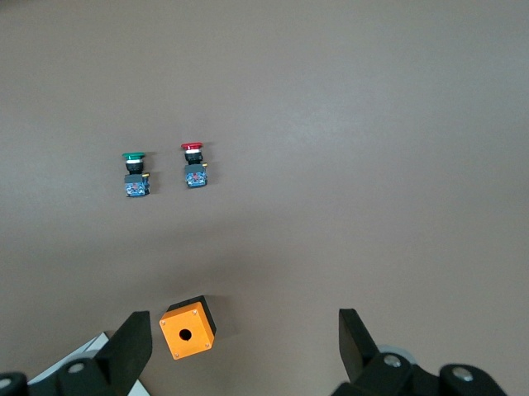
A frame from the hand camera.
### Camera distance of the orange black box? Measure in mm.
559 mm.

